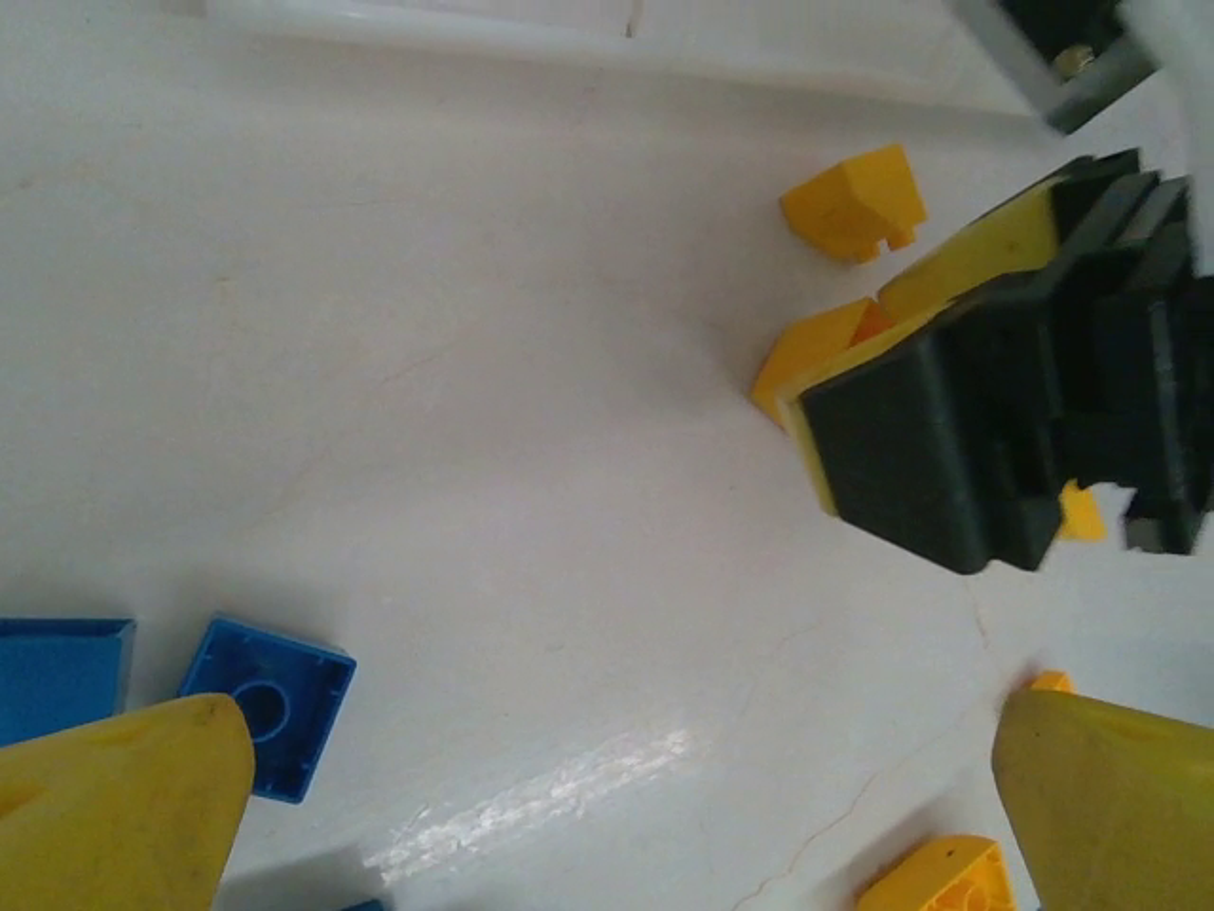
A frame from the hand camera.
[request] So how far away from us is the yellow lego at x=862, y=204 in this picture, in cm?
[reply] 24.4 centimetres, roughly.
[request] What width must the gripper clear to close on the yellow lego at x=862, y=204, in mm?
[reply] I'd say 42 millimetres.
